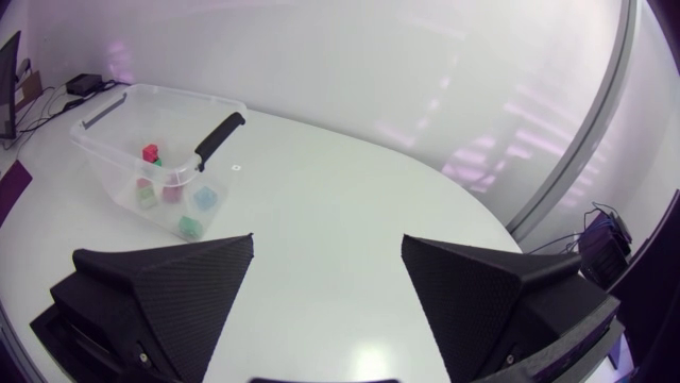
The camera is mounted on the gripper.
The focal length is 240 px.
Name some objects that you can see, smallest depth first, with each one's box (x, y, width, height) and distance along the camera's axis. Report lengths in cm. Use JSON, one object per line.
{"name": "red block", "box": [163, 186, 20, 17], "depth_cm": 26.0}
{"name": "green block", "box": [137, 185, 20, 25], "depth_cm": 28.4}
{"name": "green block", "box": [178, 216, 25, 23], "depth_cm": 32.2}
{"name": "light blue block", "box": [193, 186, 24, 25], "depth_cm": 37.5}
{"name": "red block", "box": [142, 144, 16, 19], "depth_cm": 38.5}
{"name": "clear plastic bin", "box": [70, 85, 176, 157], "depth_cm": 39.1}

